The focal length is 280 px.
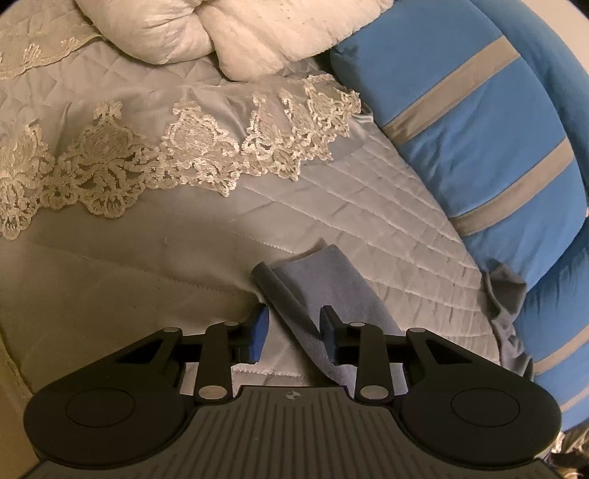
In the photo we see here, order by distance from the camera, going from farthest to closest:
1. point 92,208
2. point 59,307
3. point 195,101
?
point 195,101
point 92,208
point 59,307

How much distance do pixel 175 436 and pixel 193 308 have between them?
0.359 feet

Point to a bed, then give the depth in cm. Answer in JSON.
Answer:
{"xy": [368, 228], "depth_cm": 28.5}

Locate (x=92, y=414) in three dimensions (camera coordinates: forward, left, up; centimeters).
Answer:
(4.3, 4.8, -4.0)

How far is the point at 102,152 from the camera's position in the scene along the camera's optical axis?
141 millimetres

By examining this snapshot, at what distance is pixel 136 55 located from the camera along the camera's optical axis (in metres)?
0.193

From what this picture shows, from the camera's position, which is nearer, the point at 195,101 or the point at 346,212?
the point at 195,101

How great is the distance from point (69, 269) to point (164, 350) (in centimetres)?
9.8

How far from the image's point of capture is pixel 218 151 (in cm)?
20.0

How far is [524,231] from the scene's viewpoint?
1.146 ft

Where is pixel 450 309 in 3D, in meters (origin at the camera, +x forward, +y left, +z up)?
(0.309, -0.207, -0.079)

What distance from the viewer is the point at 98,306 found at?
0.120 metres

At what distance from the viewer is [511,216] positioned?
1.163ft

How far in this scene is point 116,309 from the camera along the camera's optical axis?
12.5 centimetres

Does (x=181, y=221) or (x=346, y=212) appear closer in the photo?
(x=181, y=221)

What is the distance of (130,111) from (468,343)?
446 mm

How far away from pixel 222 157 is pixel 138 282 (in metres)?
0.116

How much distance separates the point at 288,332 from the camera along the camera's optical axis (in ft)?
0.573
